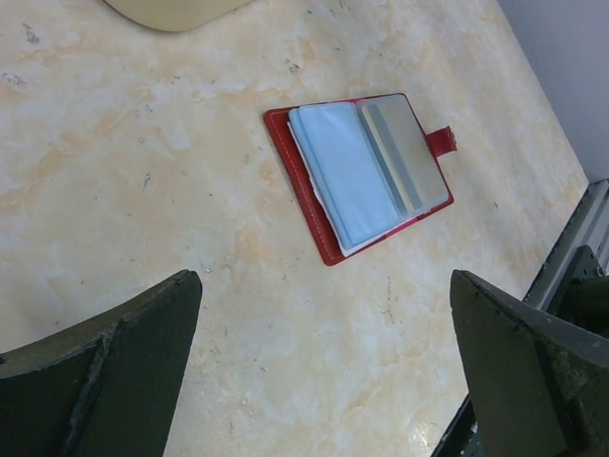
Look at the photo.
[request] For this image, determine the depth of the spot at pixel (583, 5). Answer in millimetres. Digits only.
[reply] 587
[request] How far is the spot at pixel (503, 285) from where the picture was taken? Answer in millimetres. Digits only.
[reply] 389
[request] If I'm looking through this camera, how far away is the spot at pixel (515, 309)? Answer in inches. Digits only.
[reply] 4.1
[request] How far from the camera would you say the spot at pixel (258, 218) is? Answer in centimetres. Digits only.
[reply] 24.9
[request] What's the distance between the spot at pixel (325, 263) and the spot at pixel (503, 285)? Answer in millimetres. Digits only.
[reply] 209
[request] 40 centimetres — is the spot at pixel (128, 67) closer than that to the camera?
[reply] Yes.
